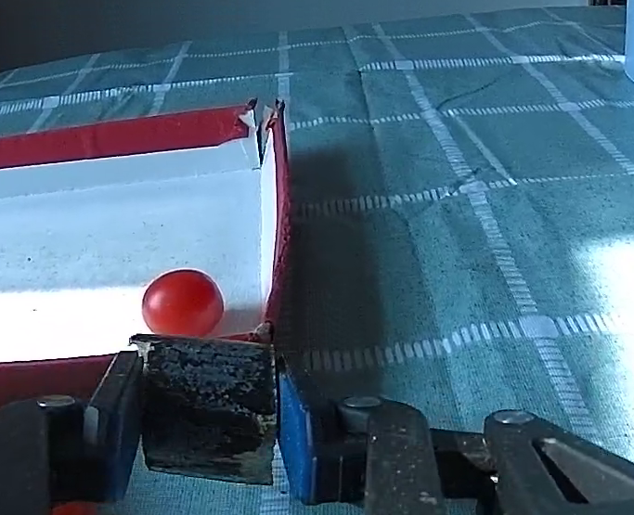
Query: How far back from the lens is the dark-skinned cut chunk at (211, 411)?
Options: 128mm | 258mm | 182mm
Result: 128mm
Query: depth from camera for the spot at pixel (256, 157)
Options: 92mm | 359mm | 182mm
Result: 359mm
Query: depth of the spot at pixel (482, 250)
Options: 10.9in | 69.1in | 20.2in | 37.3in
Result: 10.9in
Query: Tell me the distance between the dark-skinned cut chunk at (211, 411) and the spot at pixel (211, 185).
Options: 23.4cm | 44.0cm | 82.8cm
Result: 23.4cm
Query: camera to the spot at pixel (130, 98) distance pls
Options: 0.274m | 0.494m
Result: 0.494m
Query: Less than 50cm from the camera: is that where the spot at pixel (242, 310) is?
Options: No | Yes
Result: Yes
